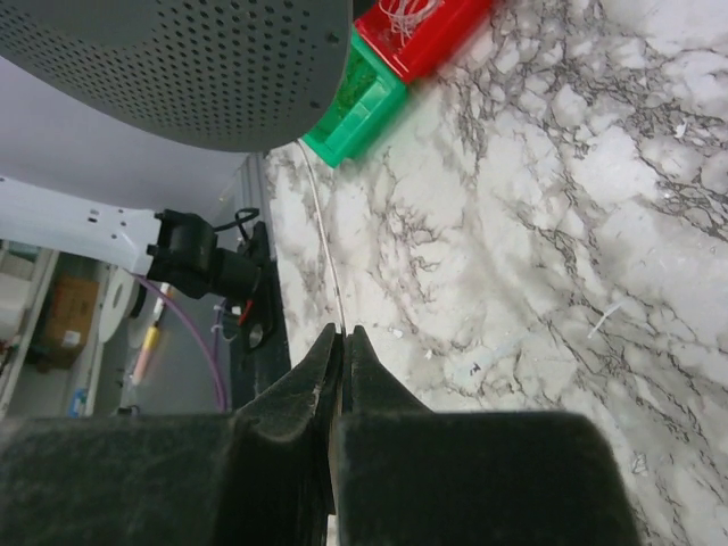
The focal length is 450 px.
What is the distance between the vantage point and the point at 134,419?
1.33 inches

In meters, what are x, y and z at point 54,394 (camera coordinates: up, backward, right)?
(-0.627, -2.344, -1.669)

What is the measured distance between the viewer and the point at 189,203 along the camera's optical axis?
33.47 inches

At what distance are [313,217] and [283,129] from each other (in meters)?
0.406

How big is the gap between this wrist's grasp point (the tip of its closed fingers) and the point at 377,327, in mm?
264

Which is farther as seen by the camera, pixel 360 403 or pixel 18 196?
pixel 18 196

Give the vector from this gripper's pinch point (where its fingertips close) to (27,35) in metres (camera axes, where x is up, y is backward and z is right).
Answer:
(0.102, -0.002, -0.110)

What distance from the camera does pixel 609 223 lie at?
279 millimetres

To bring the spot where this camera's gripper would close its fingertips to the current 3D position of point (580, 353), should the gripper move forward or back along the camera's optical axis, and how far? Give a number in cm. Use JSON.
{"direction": "forward", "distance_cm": 11.9}

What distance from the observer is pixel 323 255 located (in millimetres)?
516

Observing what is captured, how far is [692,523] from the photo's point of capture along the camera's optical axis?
20.7 cm

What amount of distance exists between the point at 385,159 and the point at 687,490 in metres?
0.379

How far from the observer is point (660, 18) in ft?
0.964

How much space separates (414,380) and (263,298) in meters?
0.289

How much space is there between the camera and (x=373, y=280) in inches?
17.16

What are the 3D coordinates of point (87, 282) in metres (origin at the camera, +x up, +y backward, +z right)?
(-0.036, -2.499, -1.588)

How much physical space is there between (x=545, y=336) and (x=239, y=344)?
1.413 feet

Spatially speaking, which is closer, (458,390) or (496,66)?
(458,390)

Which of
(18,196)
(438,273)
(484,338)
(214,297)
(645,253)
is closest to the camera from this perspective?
(645,253)

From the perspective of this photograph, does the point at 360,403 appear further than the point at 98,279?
No

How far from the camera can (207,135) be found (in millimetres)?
174

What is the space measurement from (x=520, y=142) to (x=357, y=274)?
199 mm

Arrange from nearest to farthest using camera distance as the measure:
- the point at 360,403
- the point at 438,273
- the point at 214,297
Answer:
the point at 360,403
the point at 438,273
the point at 214,297

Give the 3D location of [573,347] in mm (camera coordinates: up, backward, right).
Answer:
(-44, -272, 127)

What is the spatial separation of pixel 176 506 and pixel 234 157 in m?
0.835

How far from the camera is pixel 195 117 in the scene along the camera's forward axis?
0.540ft

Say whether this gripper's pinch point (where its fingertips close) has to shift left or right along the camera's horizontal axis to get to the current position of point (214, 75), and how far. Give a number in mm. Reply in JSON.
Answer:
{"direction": "left", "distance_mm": 42}
